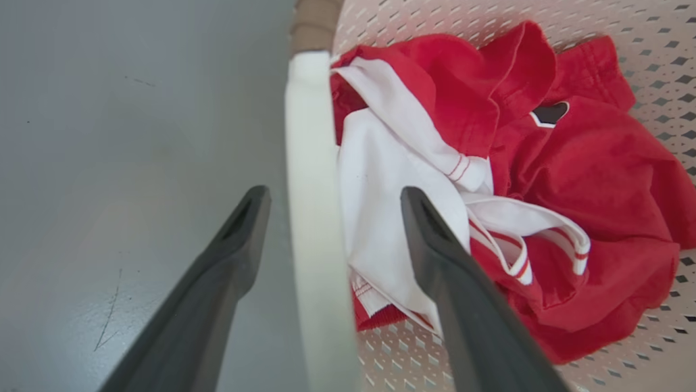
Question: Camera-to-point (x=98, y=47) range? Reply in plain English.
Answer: Maybe 16.5 cm.

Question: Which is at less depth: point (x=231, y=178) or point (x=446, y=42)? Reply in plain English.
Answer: That would be point (x=446, y=42).

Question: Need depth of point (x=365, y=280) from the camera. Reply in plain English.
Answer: Somewhere near 16.7 cm.

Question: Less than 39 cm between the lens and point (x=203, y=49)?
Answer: yes

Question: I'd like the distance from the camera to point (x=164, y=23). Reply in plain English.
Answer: Maybe 17.5 cm.

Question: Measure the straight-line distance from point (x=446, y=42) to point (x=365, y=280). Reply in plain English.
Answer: Roughly 12.6 cm.

